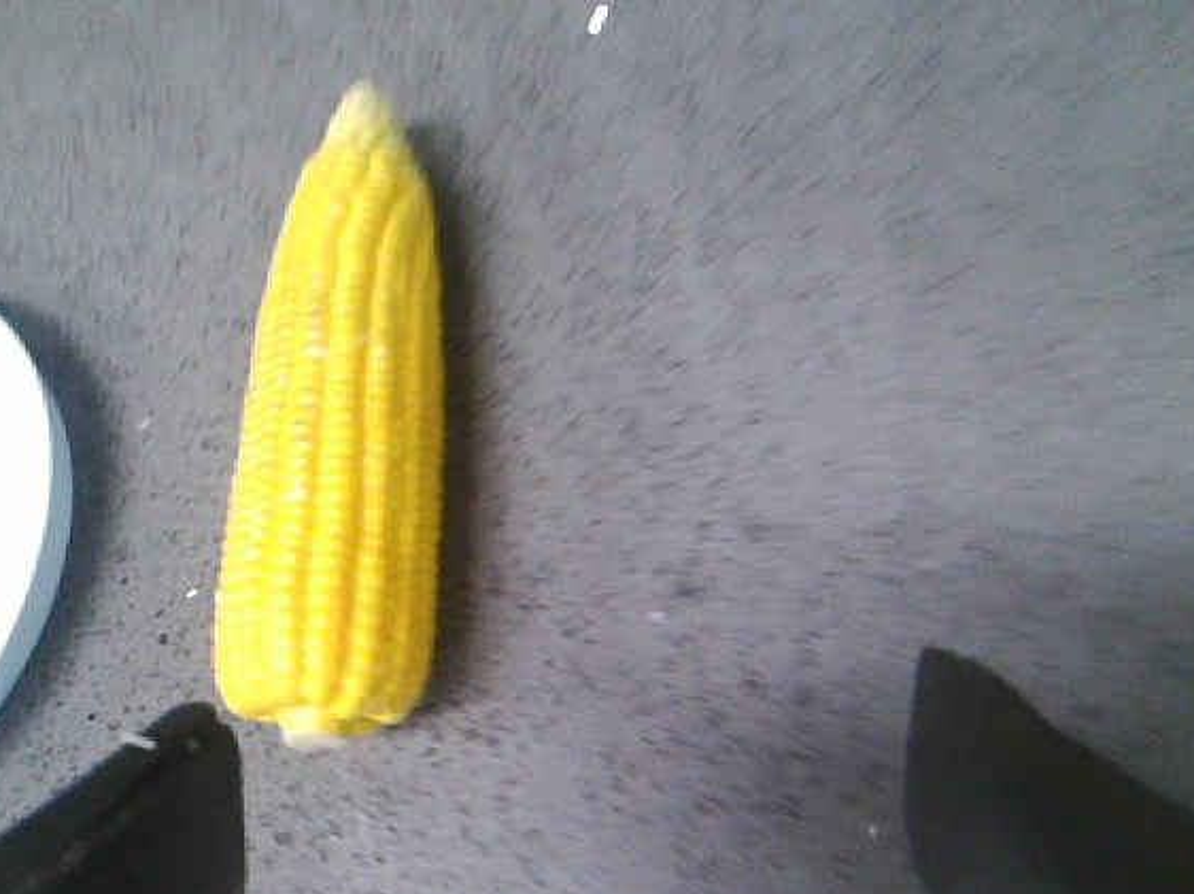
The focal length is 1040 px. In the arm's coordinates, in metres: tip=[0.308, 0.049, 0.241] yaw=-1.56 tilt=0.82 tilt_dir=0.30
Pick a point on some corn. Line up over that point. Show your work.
Corn: at (323, 625)
Where the gripper would land: (766, 858)
Offset right in the picture ≈ -0.081 m
Offset up in the picture ≈ 0.047 m
Picture right, in the arm's axes = (cos(yaw), sin(yaw)) = (cos(-1.56), sin(-1.56)) = (0.011, -1.000)
Picture up, in the arm's axes = (-sin(yaw), cos(yaw)) = (1.000, 0.011)
Move = offset right × picture right + offset up × picture up = -0.081 × (0.011, -1.000) + 0.047 × (1.000, 0.011) = (0.046, 0.082) m
New position = tip + move = (0.308, 0.049) + (0.046, 0.082) = (0.354, 0.131) m
Length of the move = √(0.046² + 0.082²) = 0.094 m
Lined up before moving (within 0.02 m)? 0.094 ≥ 0.02, so no
